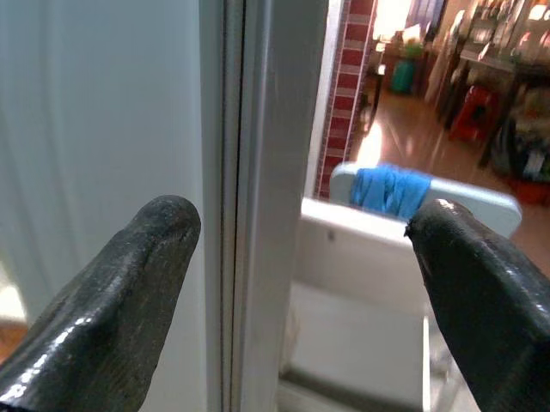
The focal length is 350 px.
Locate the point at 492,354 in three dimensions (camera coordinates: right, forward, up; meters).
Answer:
(0.042, 0.065, -0.029)

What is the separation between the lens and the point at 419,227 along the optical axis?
95mm

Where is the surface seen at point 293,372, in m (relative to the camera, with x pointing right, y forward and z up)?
(0.031, 0.547, -0.274)

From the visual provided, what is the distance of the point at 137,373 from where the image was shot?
0.216 ft

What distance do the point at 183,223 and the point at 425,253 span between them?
6.5 cm

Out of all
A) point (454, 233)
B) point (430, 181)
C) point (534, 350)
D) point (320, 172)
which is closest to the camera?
point (534, 350)

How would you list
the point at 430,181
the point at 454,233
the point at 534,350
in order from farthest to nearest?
the point at 430,181 → the point at 454,233 → the point at 534,350

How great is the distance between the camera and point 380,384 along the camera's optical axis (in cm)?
53.9

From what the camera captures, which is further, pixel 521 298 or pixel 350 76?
pixel 350 76

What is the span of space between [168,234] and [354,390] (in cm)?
55.2

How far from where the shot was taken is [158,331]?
74 mm

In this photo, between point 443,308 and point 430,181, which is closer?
point 443,308

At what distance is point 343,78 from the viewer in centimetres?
78.8

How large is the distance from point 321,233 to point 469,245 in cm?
25.6

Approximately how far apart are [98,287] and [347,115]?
82.3cm

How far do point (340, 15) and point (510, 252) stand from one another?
2.557ft

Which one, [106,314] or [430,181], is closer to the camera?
[106,314]

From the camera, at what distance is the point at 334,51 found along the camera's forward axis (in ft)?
2.520

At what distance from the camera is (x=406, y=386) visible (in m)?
0.538

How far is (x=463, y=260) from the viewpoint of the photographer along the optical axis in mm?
75

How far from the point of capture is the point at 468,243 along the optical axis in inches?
2.94

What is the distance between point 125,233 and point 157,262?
10mm

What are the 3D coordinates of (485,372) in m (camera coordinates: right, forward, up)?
(0.042, 0.067, -0.033)
